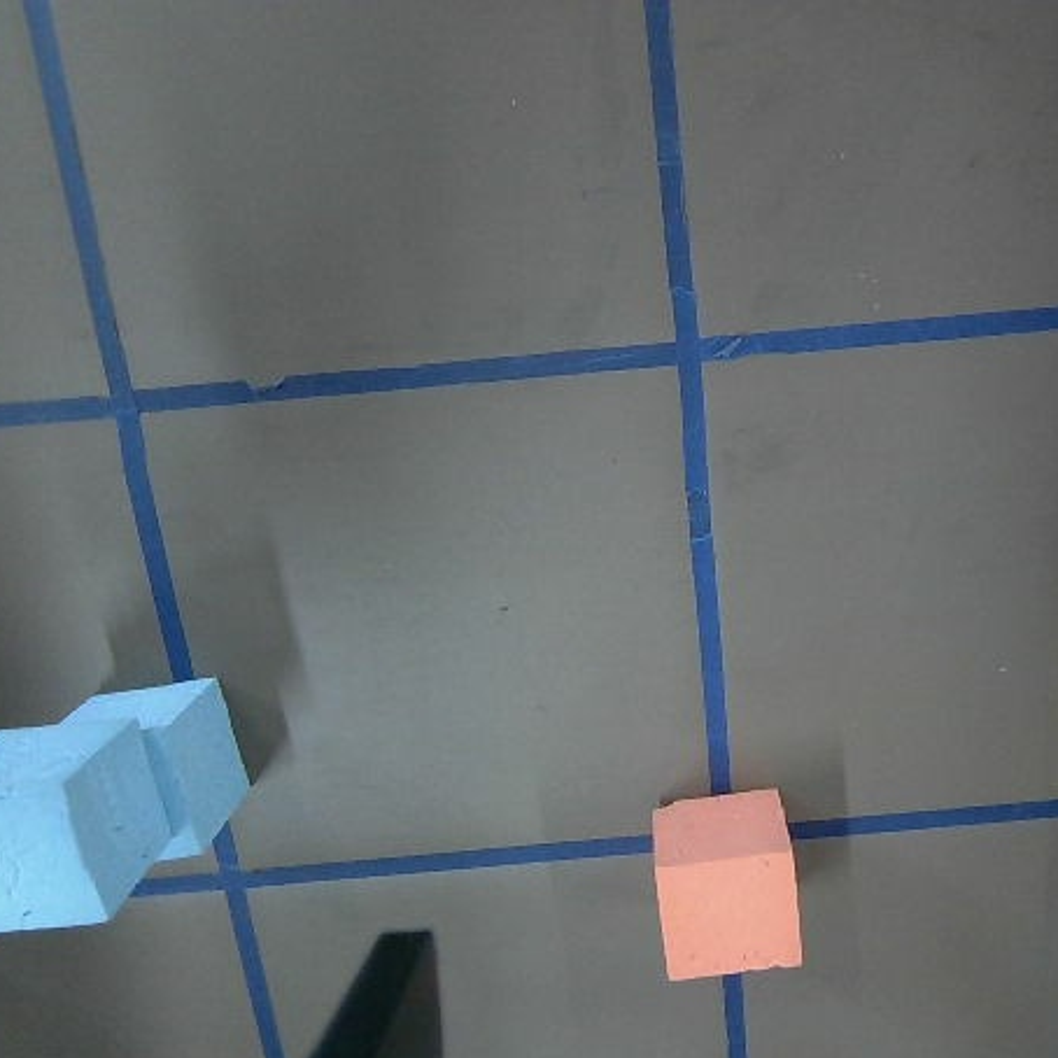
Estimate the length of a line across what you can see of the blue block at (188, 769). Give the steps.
Real span ≈ 7.3 cm
Edge pixels: (133, 689), (224, 822)
Apparent span = √((224 − 133)² + (822 − 689)²) = 161 px
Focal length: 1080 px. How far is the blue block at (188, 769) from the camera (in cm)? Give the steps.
Distance from the camera = focal length × real span / apparent span = 1080 × 7.3 / 161 = 49.0 cm
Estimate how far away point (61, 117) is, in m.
0.433
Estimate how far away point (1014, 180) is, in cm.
44.8
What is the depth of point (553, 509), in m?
0.485
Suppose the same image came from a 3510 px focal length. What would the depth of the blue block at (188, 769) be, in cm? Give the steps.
Distance from the camera = focal length × real span / apparent span = 3510 × 7.3 / 161 = 159.1 cm
